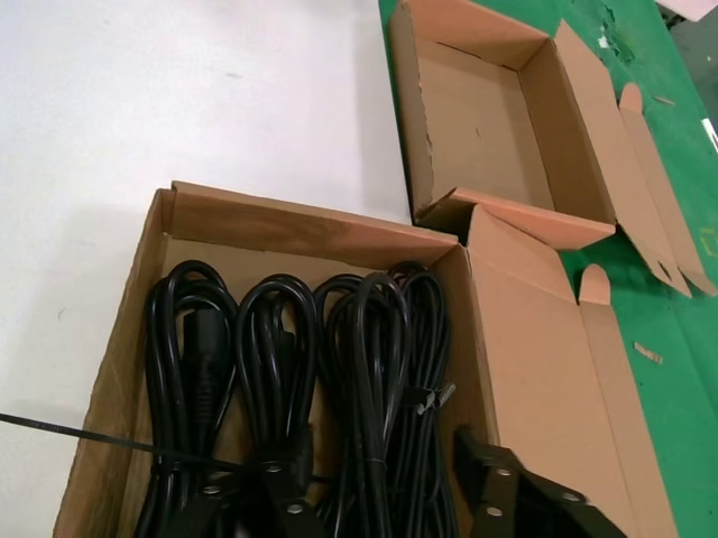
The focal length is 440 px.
Prompt: Give the depth of pixel column 513, row 66 relative to the camera.
Response: 507 mm

Prompt: Check which of pixel column 366, row 112 and pixel column 336, row 370 is farther from the camera.
Response: Pixel column 366, row 112

Prompt: From the camera's point of view, is pixel column 568, row 470 or pixel column 36, row 490 farther away?
Response: Pixel column 568, row 470

Prompt: Distance from camera to pixel column 85, row 304: does it exceed 400 mm? Write 1 for yes and 0 for no.
Response: 0

Prompt: Checking: how far is pixel column 513, row 66 from pixel column 568, row 470?
Response: 429 mm

Prompt: Work out how far pixel column 196, row 331 is from the camera's viewpoint.
Response: 227 mm

Prompt: Based on this photo, what's the distance between pixel column 36, row 490 and pixel column 85, row 304?
Response: 89 mm

